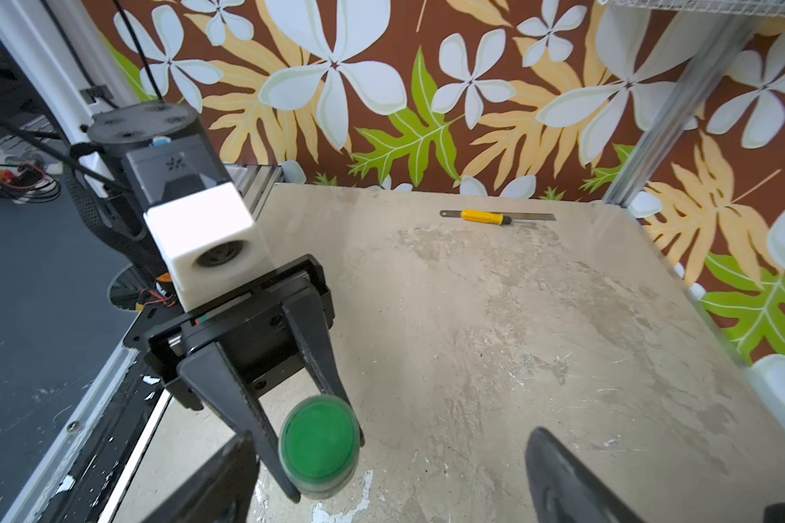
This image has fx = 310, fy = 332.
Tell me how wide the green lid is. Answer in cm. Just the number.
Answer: 3.2
